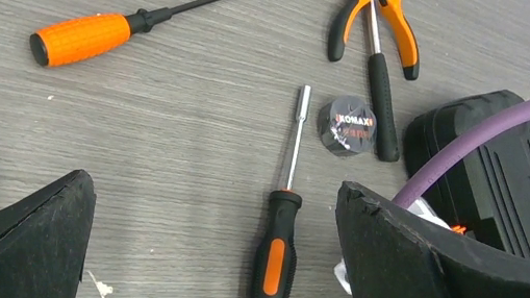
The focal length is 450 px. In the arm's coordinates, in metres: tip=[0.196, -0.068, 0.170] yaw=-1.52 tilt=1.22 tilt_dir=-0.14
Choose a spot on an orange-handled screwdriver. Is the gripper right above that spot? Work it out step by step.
Orange-handled screwdriver: at (274, 255)
Going straight down, the gripper lands at: (97, 230)
Gap right in the picture ≈ 0.117 m
Gap up in the picture ≈ -0.014 m
Picture right, in the arm's axes = (cos(yaw), sin(yaw)) = (cos(-1.52), sin(-1.52)) = (0.051, -0.999)
Picture up, in the arm's axes = (-sin(yaw), cos(yaw)) = (0.999, 0.051)
Move = gap right × picture right + gap up × picture up = 0.117 × (0.051, -0.999) + (-0.014) × (0.999, 0.051) = (-0.008, -0.118) m
Goal = tip + move = (0.196, -0.068) + (-0.008, -0.118) = (0.188, -0.186) m
Length of the move = √((-0.008)² + (-0.118)²) = 0.118 m
Lined up (within 0.02 m)? 0.118 ≥ 0.02, so no
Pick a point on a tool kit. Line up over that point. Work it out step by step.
Tool kit: at (495, 196)
Going straight down, the gripper lands at: (97, 230)
Gap right in the picture ≈ 0.321 m
Gap up in the picture ≈ 0.037 m
Picture right, in the arm's axes = (cos(yaw), sin(yaw)) = (cos(-1.52), sin(-1.52)) = (0.051, -0.999)
Picture up, in the arm's axes = (-sin(yaw), cos(yaw)) = (0.999, 0.051)
Move = gap right × picture right + gap up × picture up = 0.321 × (0.051, -0.999) + 0.037 × (0.999, 0.051) = (0.053, -0.319) m
Goal = tip + move = (0.196, -0.068) + (0.053, -0.319) = (0.249, -0.387) m
Length of the move = √(0.053² + (-0.319)²) = 0.323 m
Lined up to begin with (within 0.02 m)? 0.323 ≥ 0.02, so no
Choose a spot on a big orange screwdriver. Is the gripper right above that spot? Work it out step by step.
Big orange screwdriver: at (69, 42)
Going straight down, the gripper lands at: (97, 230)
Gap right in the picture ≈ -0.033 m
Gap up in the picture ≈ 0.113 m
Picture right, in the arm's axes = (cos(yaw), sin(yaw)) = (cos(-1.52), sin(-1.52)) = (0.051, -0.999)
Picture up, in the arm's axes = (-sin(yaw), cos(yaw)) = (0.999, 0.051)
Move = gap right × picture right + gap up × picture up = -0.033 × (0.051, -0.999) + 0.113 × (0.999, 0.051) = (0.111, 0.039) m
Goal = tip + move = (0.196, -0.068) + (0.111, 0.039) = (0.307, -0.029) m
Length of the move = √(0.111² + 0.039²) = 0.118 m
Lined up (within 0.02 m)? 0.118 ≥ 0.02, so no
